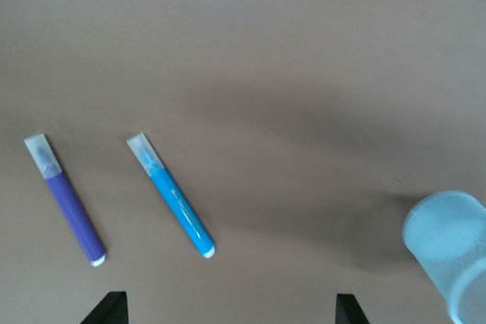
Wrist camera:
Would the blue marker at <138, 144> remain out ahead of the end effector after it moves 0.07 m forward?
yes
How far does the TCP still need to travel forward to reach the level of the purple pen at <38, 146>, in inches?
approximately 5.5 in
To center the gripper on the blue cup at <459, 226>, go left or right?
right
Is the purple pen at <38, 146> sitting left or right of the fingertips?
left
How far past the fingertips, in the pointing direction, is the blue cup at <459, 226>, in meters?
approximately 0.133 m
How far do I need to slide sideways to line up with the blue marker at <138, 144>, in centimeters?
9.1 cm to the left
